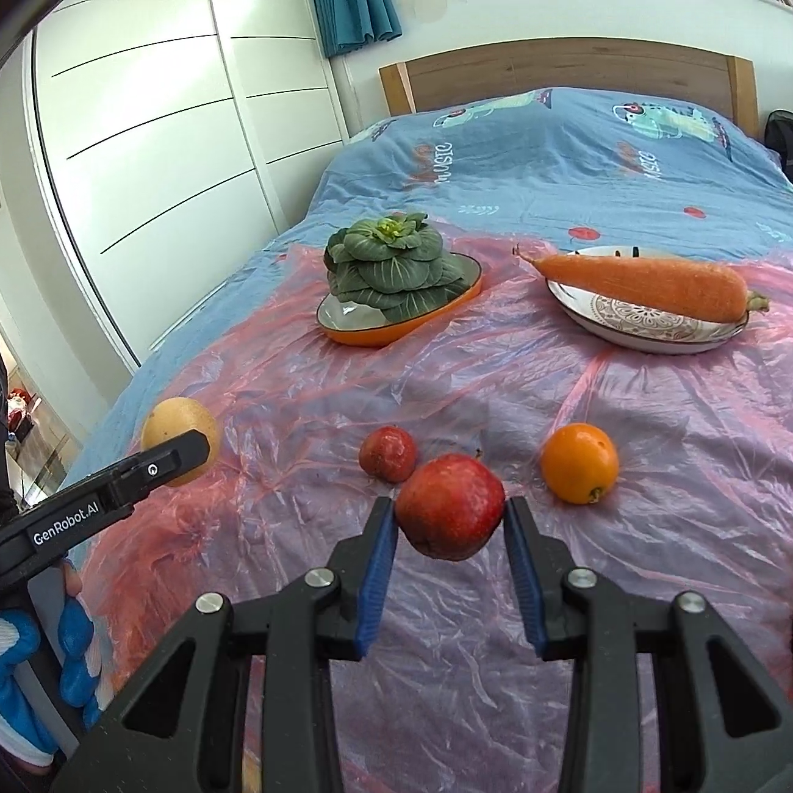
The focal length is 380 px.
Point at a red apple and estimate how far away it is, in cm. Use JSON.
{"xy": [448, 507], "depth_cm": 10.5}
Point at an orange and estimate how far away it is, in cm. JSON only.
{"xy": [581, 463], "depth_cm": 17.1}
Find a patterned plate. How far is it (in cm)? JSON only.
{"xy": [645, 323], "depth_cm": 27.2}
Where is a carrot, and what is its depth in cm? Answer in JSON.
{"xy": [699, 290], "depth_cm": 23.7}
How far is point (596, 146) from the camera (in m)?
0.69
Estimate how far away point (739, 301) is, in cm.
22.4
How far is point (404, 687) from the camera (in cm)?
13.0
